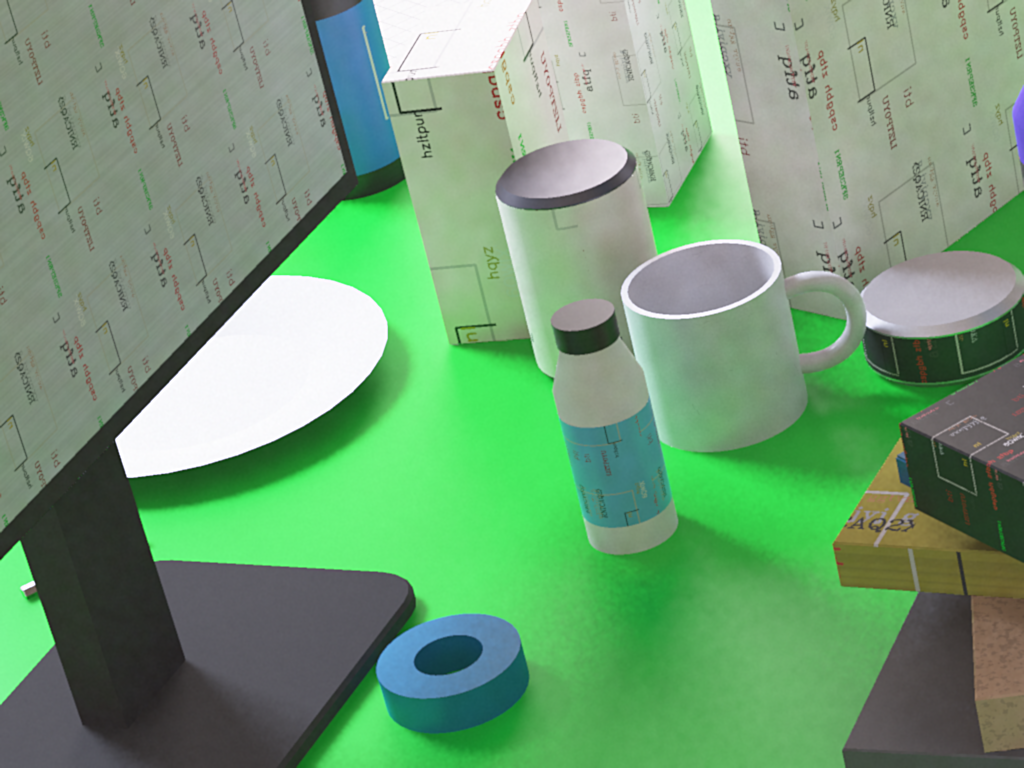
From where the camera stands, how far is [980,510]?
4.343ft

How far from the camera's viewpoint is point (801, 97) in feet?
5.43

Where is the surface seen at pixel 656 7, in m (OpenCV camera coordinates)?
(0.082, -0.213, 1.869)

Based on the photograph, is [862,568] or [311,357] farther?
[311,357]

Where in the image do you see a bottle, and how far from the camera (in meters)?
(610, 432), 1.528 meters

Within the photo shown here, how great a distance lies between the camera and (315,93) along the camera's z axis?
161.8 cm

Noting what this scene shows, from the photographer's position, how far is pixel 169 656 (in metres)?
1.53

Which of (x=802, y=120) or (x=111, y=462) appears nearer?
(x=111, y=462)

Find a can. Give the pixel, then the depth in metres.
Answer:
(944, 319), 1.619 metres

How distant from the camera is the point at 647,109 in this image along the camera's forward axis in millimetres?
1851

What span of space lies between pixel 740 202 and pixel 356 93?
0.25 meters

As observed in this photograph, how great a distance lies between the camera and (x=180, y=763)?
146.8 centimetres

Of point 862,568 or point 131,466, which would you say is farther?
point 131,466

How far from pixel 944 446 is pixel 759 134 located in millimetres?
398

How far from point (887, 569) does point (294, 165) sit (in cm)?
38.9

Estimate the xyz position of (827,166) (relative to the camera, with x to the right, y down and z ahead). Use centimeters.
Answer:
(16.0, -11.0, 167.5)

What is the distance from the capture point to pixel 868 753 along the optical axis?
1337 mm

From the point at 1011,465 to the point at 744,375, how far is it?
0.32 m

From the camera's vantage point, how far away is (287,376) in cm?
179.0
